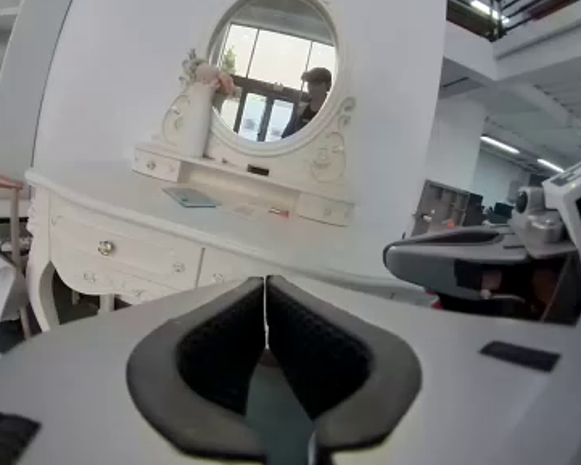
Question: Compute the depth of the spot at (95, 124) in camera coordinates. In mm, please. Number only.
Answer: 721

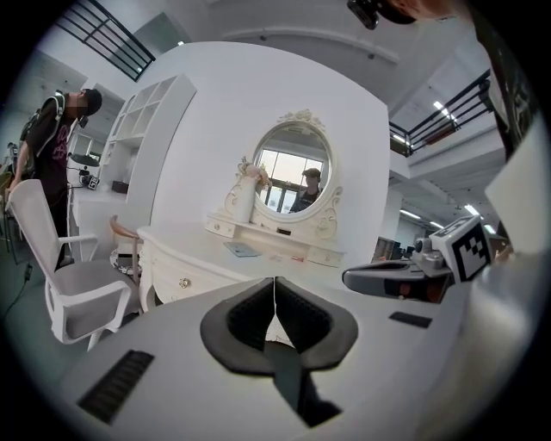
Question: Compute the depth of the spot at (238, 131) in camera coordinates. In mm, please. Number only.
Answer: 740

